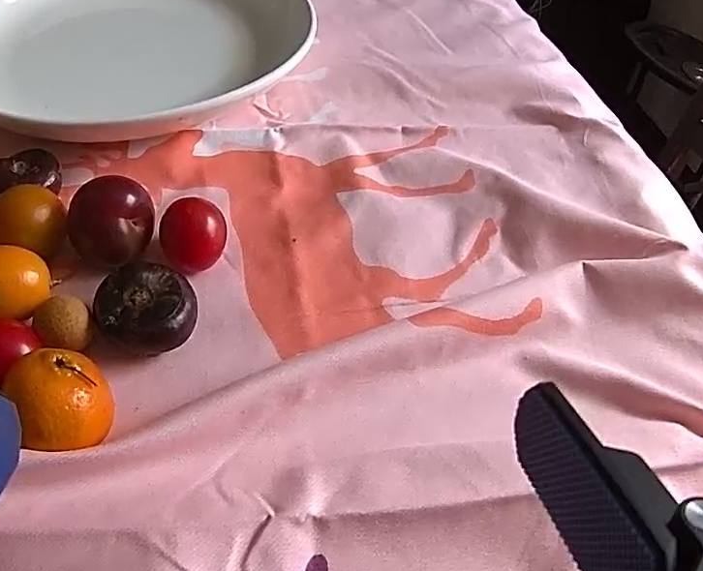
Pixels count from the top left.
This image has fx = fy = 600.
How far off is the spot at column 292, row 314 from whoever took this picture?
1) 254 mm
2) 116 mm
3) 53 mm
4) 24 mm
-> 1
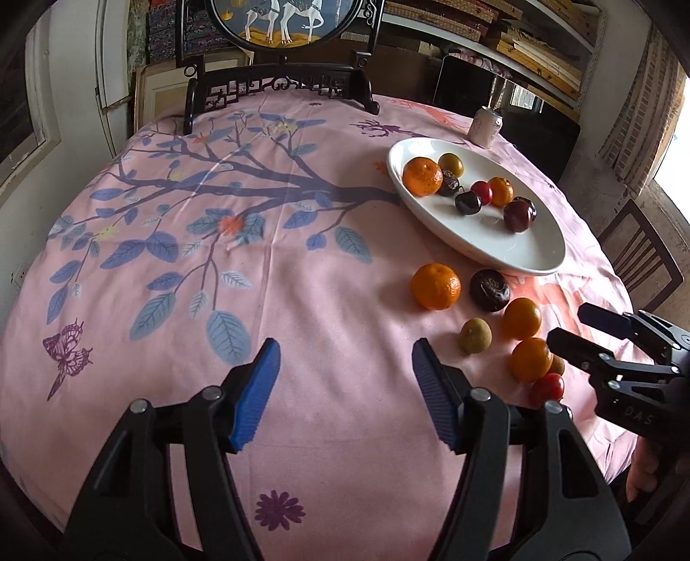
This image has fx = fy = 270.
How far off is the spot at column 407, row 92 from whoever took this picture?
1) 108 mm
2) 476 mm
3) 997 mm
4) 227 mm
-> 3
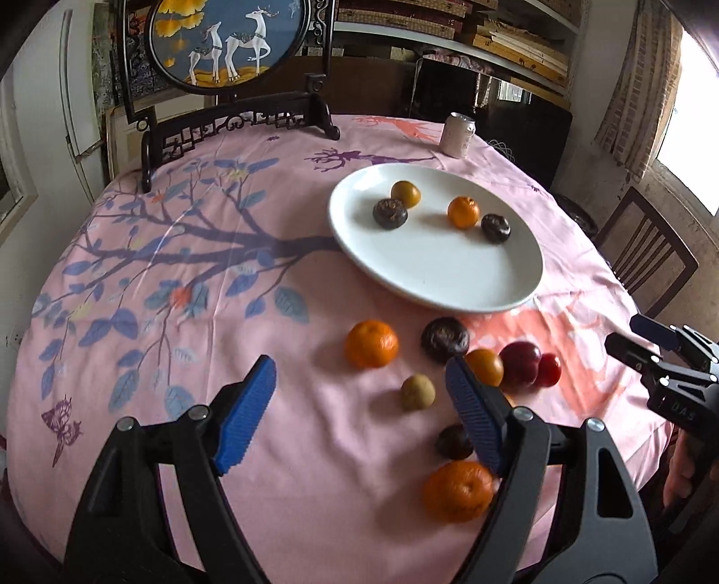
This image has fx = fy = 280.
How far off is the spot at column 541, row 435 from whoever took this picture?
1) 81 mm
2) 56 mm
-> 2
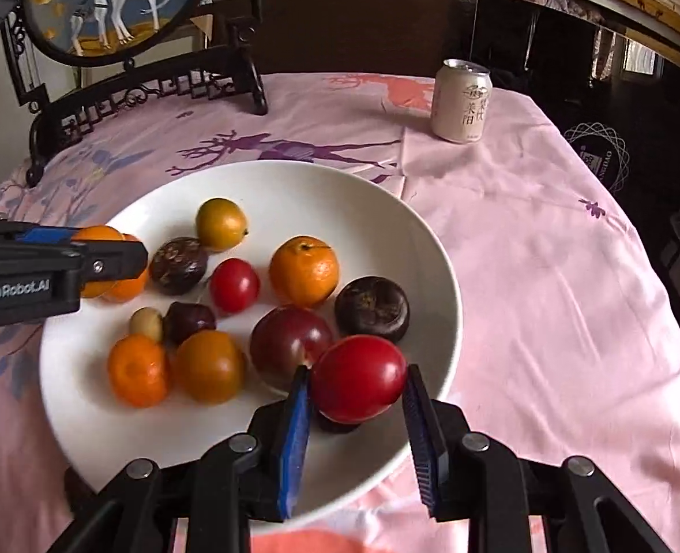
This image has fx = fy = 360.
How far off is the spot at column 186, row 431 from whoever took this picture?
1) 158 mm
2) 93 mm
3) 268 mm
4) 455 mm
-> 1
